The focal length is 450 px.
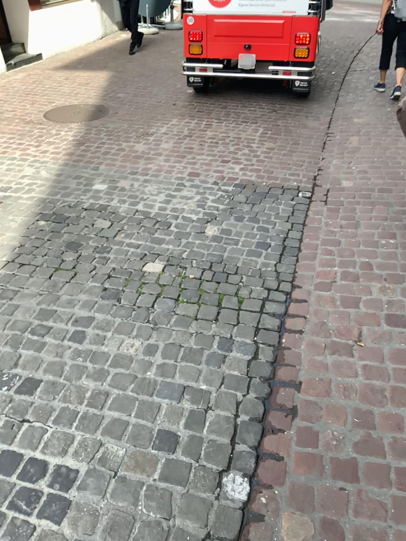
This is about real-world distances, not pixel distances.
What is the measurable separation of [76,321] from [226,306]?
75 cm

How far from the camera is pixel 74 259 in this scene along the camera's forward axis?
2.65m

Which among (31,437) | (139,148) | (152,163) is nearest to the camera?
(31,437)

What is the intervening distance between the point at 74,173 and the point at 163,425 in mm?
2644

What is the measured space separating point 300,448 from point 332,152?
3.21 m

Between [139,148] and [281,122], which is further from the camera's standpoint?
[281,122]

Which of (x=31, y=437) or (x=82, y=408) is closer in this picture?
(x=31, y=437)

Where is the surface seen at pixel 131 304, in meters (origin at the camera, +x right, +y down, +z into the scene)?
(-0.36, 0.20, 2.32)

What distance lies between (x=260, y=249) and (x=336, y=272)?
49 cm

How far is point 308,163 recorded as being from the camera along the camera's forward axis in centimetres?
400

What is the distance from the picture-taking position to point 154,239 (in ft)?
9.44

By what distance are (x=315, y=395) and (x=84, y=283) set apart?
1.33 metres

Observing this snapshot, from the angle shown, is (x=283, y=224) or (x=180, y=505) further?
(x=283, y=224)

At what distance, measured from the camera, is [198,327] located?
2.18m

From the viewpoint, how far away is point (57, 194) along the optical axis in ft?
11.2

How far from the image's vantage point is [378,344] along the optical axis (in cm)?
203

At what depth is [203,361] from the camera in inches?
78.7

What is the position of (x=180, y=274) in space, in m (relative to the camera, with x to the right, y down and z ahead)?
(-0.13, 0.06, 2.55)

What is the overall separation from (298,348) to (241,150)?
2.60 metres

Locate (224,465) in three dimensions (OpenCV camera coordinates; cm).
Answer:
(8, 70, 158)

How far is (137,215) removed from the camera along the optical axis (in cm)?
314

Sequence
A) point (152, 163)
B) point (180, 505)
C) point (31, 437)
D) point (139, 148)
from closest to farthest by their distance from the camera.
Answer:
point (180, 505), point (31, 437), point (152, 163), point (139, 148)

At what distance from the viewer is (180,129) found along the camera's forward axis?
472cm
